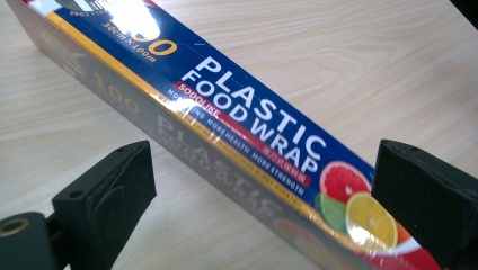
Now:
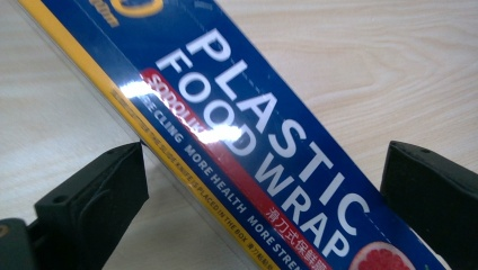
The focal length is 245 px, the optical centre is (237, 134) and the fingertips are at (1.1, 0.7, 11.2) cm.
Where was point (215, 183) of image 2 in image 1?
[228, 138]
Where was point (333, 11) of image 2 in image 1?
[282, 38]
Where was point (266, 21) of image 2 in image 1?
[237, 52]
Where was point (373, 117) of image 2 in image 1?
[328, 104]
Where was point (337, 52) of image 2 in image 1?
[291, 64]
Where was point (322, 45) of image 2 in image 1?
[280, 62]
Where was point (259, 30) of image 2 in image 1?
[234, 59]
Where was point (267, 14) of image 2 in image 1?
[237, 47]
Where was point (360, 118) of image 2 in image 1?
[318, 106]
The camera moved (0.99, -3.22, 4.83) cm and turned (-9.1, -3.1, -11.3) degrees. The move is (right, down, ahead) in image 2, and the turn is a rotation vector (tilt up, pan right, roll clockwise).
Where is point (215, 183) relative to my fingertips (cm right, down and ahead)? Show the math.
Match in image 1: (228, 138)
Lens distortion: small
Corrected for the turn = (228, 138) rotated by (9.1, 3.1, 11.3) degrees = (244, 99)
Parallax in y = 99 - 183 = -84 px
Pixels from centre = 99 - 134 = -35 px
Depth = (focal length * move down - pixels from centre * move ahead) / parallax = (245 * (-3.22) - (-35) * 4.83) / (-84) = (-788.9 - (-169.05)) / (-84) = -619.85 / (-84) = 7.4 cm
Right of the camera = (x - centre x) * depth / focal length = (215 - 237) * 7.4 / 245 = -0.7 cm
Down from the camera = (y - centre y) * depth / focal length = (183 - 134) * 7.4 / 245 = 1.5 cm
From the fingertips = (right, down, depth) - fingertips = (-0.7, 1.5, 7.4) - (1.1, 0.7, 11.2) = (-1.8, 0.8, -3.8) cm
Between the fingers? maybe
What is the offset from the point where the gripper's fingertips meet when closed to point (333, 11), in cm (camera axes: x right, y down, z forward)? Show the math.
Match in image 1: (282, 38)
Lens distortion: small
Corrected for the turn = (282, 38) rotated by (9.1, 3.1, 11.3) degrees = (324, 2)
Parallax in x = 324 - 333 = -9 px, too small to triangulate
Estimated depth: about 17.2 cm
Right of the camera = (x - centre x) * depth / focal length = (333 - 237) * 17.2 / 245 = 6.7 cm
Down from the camera = (y - centre y) * depth / focal length = (11 - 134) * 17.2 / 245 = -8.6 cm
From the fingertips = (right, down, depth) - fingertips = (6.7, -8.6, 17.2) - (1.1, 0.7, 11.2) = (5.6, -9.3, 6.0) cm
Between the fingers? no
